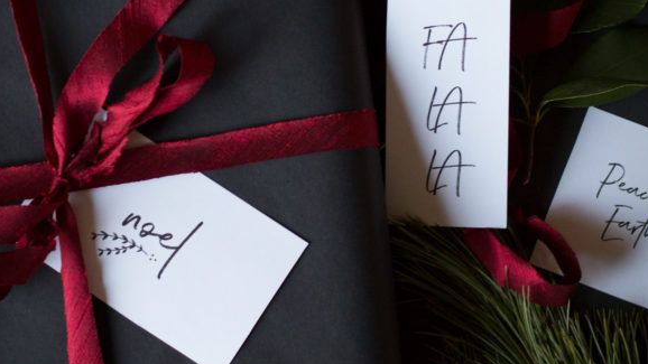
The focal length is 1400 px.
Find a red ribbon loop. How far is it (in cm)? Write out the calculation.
Position in the image: (521, 268)
Edge pixels: (463, 236), (577, 285)
Size in pixels = √((577 − 463)² + (285 − 236)²) = 124 px
True size ≈ 4.6 cm
Depth = focal length × true size / size in pixels = 1400 × 4.6 / 124 = 51.9 cm
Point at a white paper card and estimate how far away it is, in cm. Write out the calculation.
Position in the image: (182, 261)
Edge pixels: (72, 206), (269, 300)
Size in pixels = √((269 − 72)² + (300 − 206)²) = 218 px
True size ≈ 7.7 cm
Depth = focal length × true size / size in pixels = 1400 × 7.7 / 218 = 49.4 cm
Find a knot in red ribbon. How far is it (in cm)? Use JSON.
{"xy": [91, 133], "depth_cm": 48.8}
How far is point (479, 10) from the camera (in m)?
0.515
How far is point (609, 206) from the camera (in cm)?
54.0
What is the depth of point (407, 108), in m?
0.523
